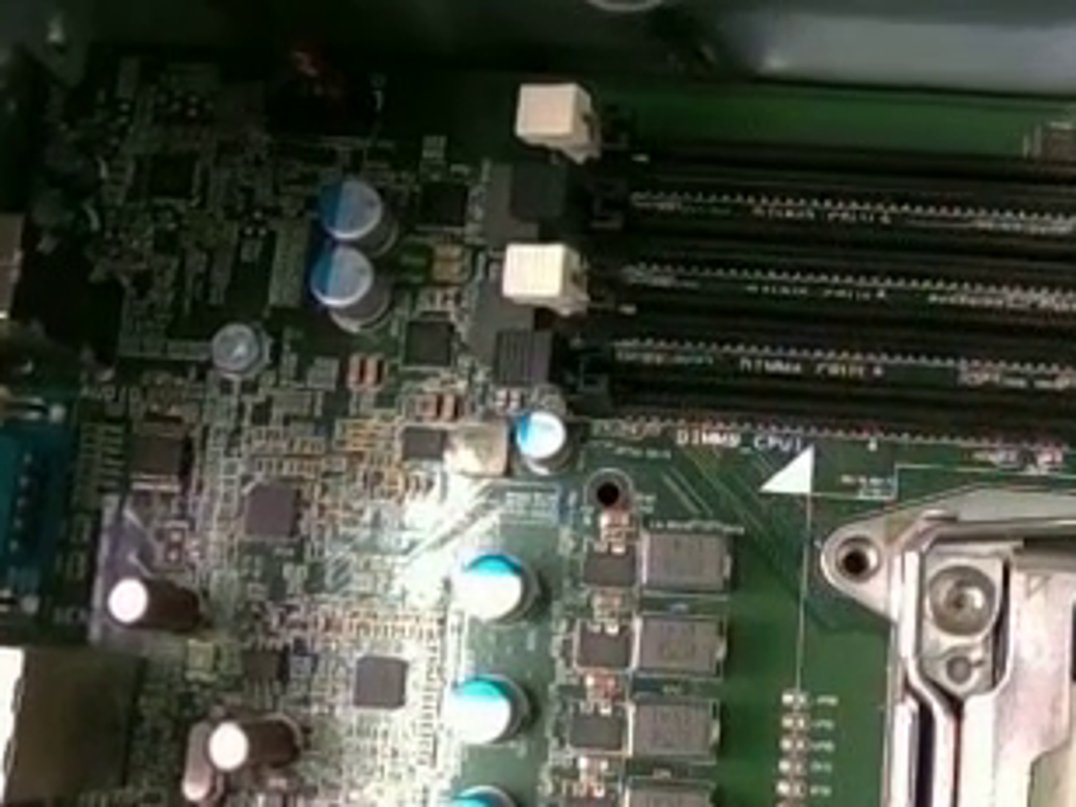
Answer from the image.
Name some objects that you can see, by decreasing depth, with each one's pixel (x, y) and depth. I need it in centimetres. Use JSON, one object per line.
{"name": "blue silver capacitor", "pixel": [354, 211], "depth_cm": 17.5}
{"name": "blue silver capacitor", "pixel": [344, 281], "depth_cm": 17.3}
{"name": "blue silver capacitor", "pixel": [539, 438], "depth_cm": 17.0}
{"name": "blue silver capacitor", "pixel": [487, 585], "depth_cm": 16.8}
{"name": "blue silver capacitor", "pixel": [480, 710], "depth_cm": 16.5}

